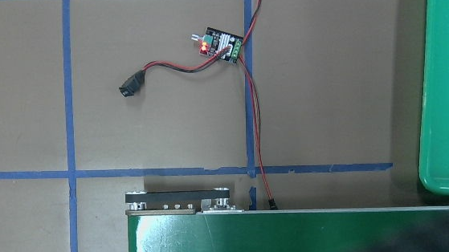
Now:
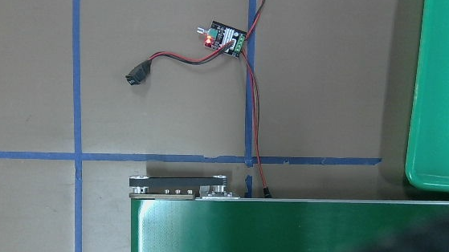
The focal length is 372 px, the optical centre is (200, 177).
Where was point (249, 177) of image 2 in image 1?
[253, 189]
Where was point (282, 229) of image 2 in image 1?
[291, 242]
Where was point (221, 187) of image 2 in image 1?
[223, 200]
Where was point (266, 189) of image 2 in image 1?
[271, 201]
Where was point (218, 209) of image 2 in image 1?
[221, 223]
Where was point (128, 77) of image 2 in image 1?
[121, 89]
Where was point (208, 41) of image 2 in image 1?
[203, 48]
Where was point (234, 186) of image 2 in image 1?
[237, 199]
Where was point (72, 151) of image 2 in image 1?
[66, 168]
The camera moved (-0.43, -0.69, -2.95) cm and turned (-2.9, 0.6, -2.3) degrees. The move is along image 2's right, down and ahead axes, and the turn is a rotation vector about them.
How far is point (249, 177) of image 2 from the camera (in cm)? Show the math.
In image 1: (253, 189)
Lens distortion: small
Without the rotation = (253, 189) rotated by (2.9, -0.6, 2.3) degrees = (249, 172)
Shift in y = 172 − 177 = -5 px, too small to triangulate
Depth ≈ 52.2 cm
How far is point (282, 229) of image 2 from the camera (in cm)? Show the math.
In image 1: (291, 242)
Lens distortion: small
Without the rotation = (291, 242) rotated by (2.9, -0.6, 2.3) degrees = (284, 226)
Shift in y = 226 − 229 = -3 px, too small to triangulate
Depth ≈ 45.5 cm
